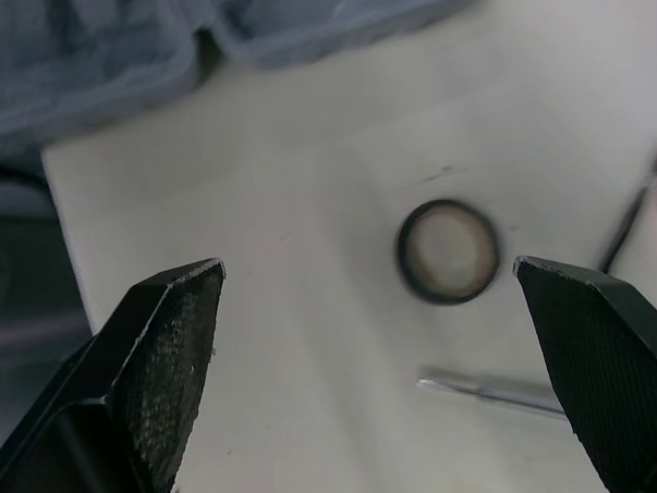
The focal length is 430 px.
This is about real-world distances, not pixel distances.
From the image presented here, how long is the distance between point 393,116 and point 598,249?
0.11m

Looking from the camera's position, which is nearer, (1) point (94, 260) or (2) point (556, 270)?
(2) point (556, 270)

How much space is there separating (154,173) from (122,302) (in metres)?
0.12

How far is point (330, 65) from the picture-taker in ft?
0.61

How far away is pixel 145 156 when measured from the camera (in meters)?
0.17

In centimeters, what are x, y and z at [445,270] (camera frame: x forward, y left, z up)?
(17.8, -4.9, -1.0)

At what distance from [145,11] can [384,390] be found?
0.18 metres

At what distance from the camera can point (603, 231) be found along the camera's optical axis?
0.18 m

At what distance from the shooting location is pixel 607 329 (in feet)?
0.23

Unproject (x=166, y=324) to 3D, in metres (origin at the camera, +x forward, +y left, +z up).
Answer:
(0.069, 0.026, -0.013)

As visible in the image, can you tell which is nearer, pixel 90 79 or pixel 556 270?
pixel 556 270

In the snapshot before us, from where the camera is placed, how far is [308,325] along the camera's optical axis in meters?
0.17

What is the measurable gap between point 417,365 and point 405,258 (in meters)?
0.04

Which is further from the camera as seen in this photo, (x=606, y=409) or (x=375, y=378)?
(x=375, y=378)

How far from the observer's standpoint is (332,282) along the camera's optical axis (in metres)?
0.17

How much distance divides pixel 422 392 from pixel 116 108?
0.539 ft

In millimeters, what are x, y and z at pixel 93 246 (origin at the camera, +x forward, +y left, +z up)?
(169, 94, 0)

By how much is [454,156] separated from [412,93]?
0.111ft

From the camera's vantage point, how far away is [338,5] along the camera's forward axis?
18.4 centimetres

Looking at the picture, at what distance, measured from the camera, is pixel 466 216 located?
18.3 centimetres

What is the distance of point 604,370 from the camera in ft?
0.23
